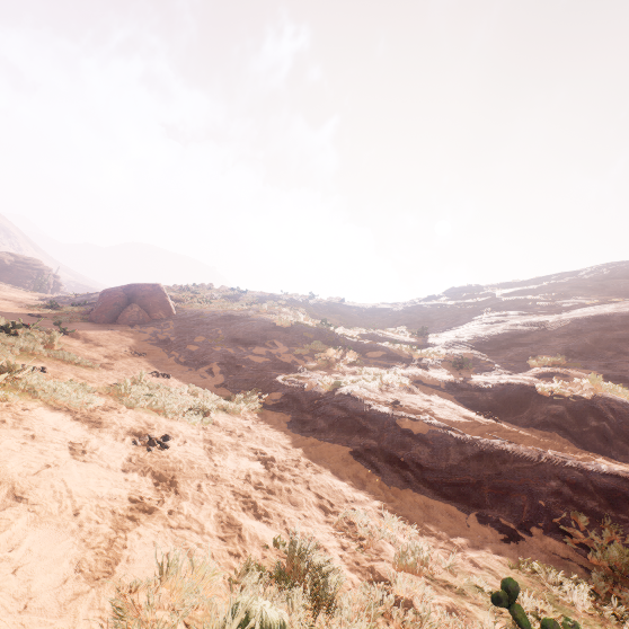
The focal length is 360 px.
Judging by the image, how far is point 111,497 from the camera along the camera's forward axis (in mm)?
3210

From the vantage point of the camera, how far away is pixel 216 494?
13.3 feet

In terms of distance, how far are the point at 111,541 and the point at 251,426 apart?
15.4 feet

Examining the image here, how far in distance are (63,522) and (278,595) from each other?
165 cm

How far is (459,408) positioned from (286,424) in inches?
159

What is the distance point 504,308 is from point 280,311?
14.2 meters

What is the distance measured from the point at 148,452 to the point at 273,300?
2312cm

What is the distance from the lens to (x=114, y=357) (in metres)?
11.0

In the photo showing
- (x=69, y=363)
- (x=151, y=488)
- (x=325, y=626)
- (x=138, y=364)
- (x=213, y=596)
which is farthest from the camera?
(x=138, y=364)

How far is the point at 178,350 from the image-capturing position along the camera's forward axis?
44.6 feet

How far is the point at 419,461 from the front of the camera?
6.21 metres

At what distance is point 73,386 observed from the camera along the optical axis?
613 centimetres

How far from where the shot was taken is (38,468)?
3.28 m

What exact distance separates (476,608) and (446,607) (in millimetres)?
315

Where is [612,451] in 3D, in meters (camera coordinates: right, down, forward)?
(5.79, 2.68, 7.19)

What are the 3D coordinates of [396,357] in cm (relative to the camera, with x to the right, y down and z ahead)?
(302, 164, 1354)

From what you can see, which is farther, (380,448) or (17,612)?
(380,448)

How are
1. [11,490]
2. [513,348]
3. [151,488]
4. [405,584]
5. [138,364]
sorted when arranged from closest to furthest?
[11,490] → [405,584] → [151,488] → [138,364] → [513,348]

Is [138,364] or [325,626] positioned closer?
[325,626]

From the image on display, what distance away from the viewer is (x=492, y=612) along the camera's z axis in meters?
3.27

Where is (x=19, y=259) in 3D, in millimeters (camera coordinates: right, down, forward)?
(-46679, -8532, 55938)

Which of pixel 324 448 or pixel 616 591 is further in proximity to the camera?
pixel 324 448

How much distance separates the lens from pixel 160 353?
13007 millimetres
